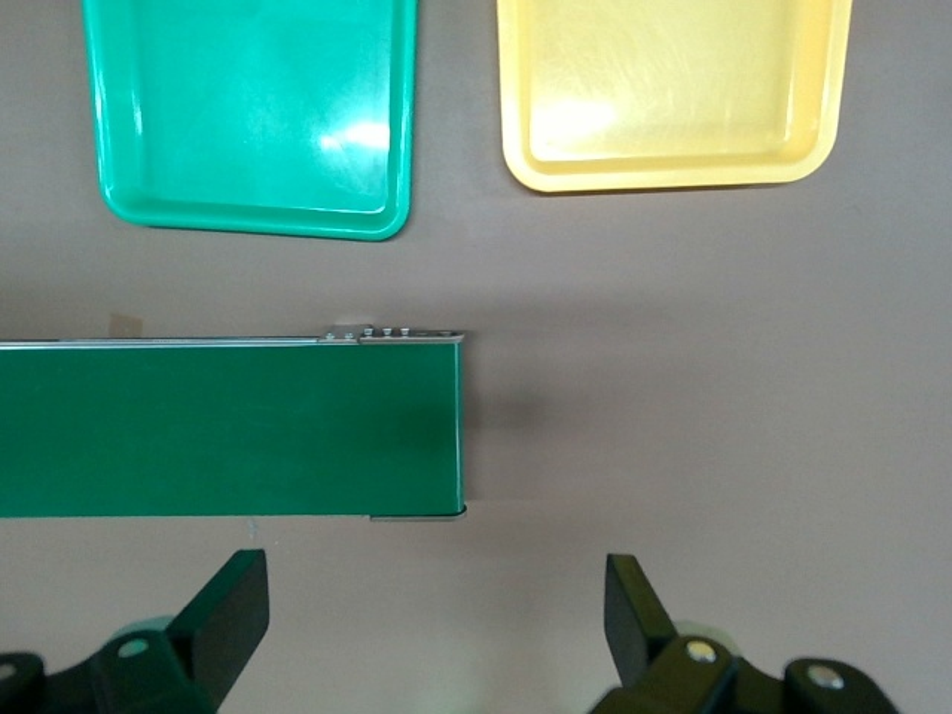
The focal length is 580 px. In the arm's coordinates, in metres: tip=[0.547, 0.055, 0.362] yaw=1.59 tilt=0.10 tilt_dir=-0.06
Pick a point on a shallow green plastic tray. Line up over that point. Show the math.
Shallow green plastic tray: at (249, 115)
Where the gripper would land: (467, 336)
Gap right in the picture ≈ -0.177 m
Gap up in the picture ≈ 0.191 m
Picture right, in the arm's axes = (cos(yaw), sin(yaw)) = (cos(1.59), sin(1.59)) = (-0.019, 1.000)
Picture up, in the arm's axes = (-sin(yaw), cos(yaw)) = (-1.000, -0.019)
Move = gap right × picture right + gap up × picture up = -0.177 × (-0.019, 1.000) + 0.191 × (-1.000, -0.019) = (-0.188, -0.181) m
Goal = tip + move = (0.547, 0.055) + (-0.188, -0.181) = (0.359, -0.126) m
Length of the move = √((-0.188)² + (-0.181)²) = 0.261 m
Already lined up (within 0.02 m)? 0.261 ≥ 0.02, so no
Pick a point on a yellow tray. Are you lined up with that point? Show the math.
Yellow tray: at (629, 92)
Where the gripper would land: (467, 336)
Gap right in the picture ≈ 0.138 m
Gap up in the picture ≈ 0.204 m
Picture right, in the arm's axes = (cos(yaw), sin(yaw)) = (cos(1.59), sin(1.59)) = (-0.019, 1.000)
Picture up, in the arm's axes = (-sin(yaw), cos(yaw)) = (-1.000, -0.019)
Move = gap right × picture right + gap up × picture up = 0.138 × (-0.019, 1.000) + 0.204 × (-1.000, -0.019) = (-0.207, 0.134) m
Goal = tip + move = (0.547, 0.055) + (-0.207, 0.134) = (0.340, 0.189) m
Length of the move = √((-0.207)² + 0.134²) = 0.247 m
Lined up (within 0.02 m)? 0.247 ≥ 0.02, so no
